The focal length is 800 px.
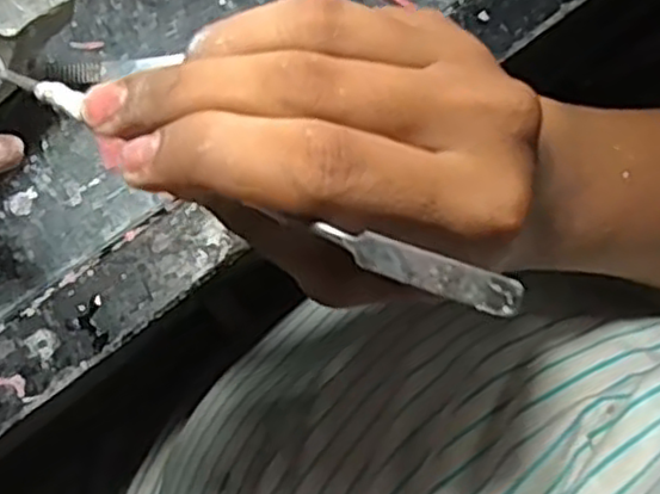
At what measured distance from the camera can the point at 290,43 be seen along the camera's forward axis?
184 mm

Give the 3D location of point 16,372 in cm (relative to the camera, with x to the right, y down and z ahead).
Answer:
(-11.9, 4.6, 30.8)

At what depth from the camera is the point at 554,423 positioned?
0.995 ft

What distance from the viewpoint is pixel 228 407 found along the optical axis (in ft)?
1.219

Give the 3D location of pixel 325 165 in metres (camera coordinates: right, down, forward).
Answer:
(-0.001, -0.018, 0.172)

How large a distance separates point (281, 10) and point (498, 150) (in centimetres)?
6.2

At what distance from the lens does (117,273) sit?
0.319m

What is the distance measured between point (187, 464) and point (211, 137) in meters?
0.232

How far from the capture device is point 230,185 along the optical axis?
17.3cm

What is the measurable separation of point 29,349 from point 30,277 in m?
0.027

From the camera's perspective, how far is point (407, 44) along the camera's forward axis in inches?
7.59

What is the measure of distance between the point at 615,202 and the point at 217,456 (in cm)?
19.4

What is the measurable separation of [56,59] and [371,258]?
0.224 meters

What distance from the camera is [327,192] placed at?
0.173 metres

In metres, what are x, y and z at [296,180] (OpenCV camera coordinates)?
(-0.007, -0.015, 0.172)

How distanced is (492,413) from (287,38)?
18.5cm

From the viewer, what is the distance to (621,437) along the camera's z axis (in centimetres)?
29.2

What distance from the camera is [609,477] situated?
0.283 m
